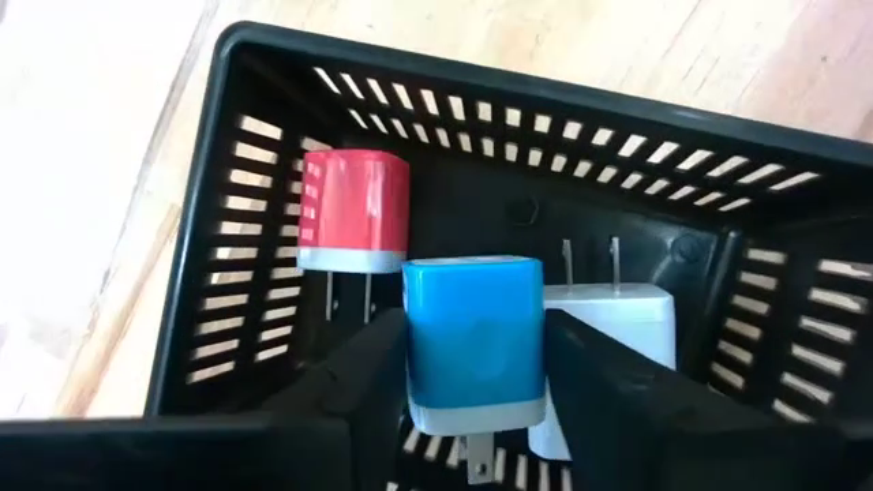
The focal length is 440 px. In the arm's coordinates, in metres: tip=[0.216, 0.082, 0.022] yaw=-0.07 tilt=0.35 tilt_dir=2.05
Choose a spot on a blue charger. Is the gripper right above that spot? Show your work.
Blue charger: at (469, 340)
Going straight down, the gripper lands at: (481, 326)
Gap right in the picture: about 0.000 m
Gap up in the picture: about 0.001 m
Picture right, in the arm's axes = (cos(yaw), sin(yaw)) = (cos(-0.07), sin(-0.07)) = (0.998, -0.070)
Picture up, in the arm's axes = (-sin(yaw), cos(yaw)) = (0.070, 0.998)
Move = gap right * picture right + gap up * picture up = 0.000 * (0.998, -0.070) + 0.001 * (0.070, 0.998) = (0.000, 0.001) m
Target = tip + move = (0.216, 0.082) + (0.000, 0.001) = (0.216, 0.083) m
Length of the move = sqrt(0.000^2 + 0.001^2) = 0.001 m
Lined up (within 0.02 m)? 0.001 < 0.02, so yes
